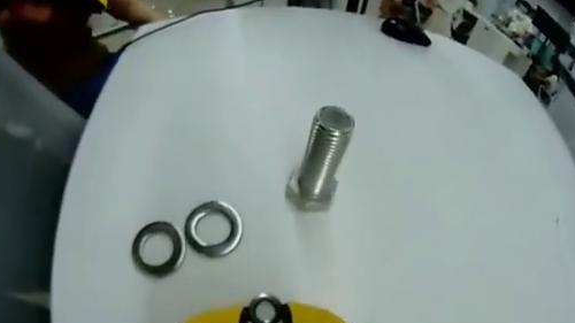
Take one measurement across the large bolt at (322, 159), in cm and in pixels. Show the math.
True size ≈ 1.9 cm
Edges: (304, 152), (339, 166)
Size in pixels = sqrt((339 - 304)^2 + (166 - 152)^2) = 38 px
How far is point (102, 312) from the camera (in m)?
0.120
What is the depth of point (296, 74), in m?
0.225
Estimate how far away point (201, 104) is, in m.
0.203
